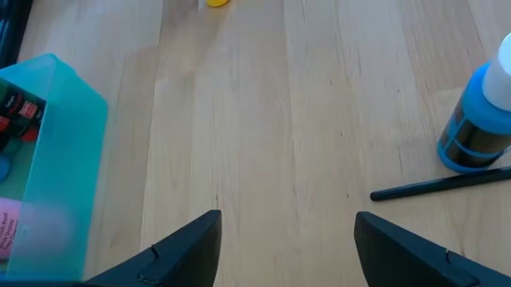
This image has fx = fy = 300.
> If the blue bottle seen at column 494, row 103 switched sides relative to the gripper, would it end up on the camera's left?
yes
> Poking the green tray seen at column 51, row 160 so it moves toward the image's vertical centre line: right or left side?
left
